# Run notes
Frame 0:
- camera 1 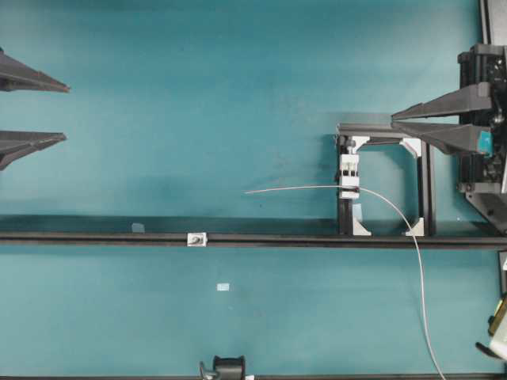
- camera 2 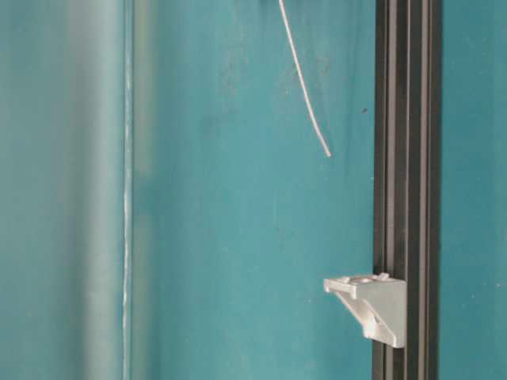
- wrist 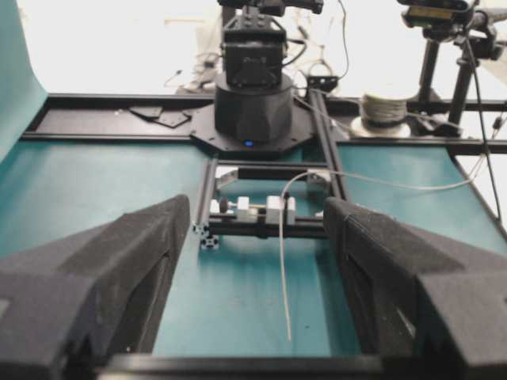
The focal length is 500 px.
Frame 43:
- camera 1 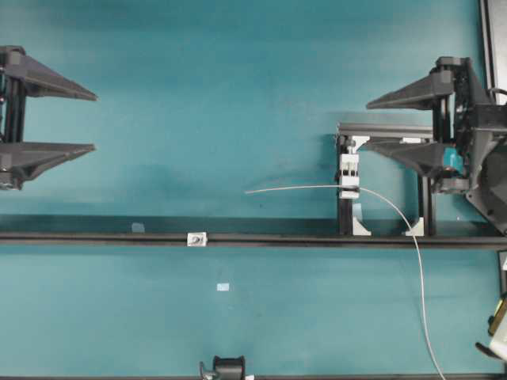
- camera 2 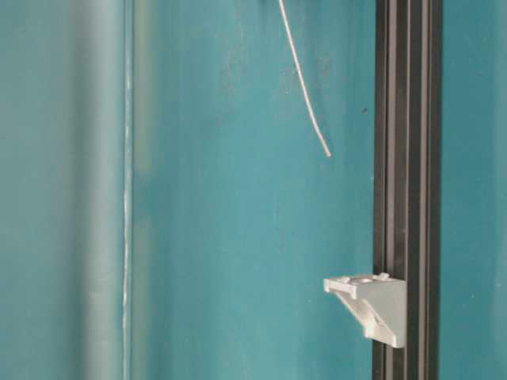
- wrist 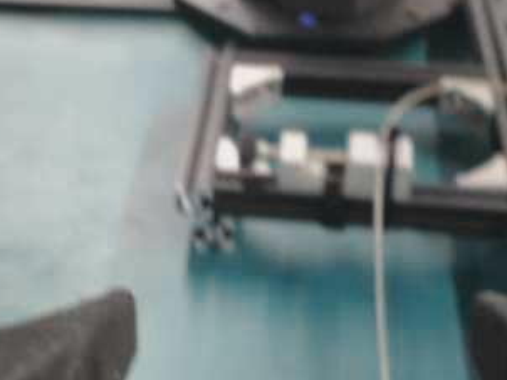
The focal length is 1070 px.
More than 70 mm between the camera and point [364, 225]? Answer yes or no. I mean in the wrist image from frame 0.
Yes.
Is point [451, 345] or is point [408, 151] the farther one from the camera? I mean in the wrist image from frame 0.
Point [408, 151].
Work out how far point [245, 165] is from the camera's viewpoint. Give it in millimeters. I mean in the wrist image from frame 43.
About 554 mm.
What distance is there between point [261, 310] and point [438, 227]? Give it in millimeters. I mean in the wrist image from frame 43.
About 103 mm.
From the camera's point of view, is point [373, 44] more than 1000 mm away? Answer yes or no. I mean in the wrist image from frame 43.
No.
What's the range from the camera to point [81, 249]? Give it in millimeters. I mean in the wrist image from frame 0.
About 105 mm.
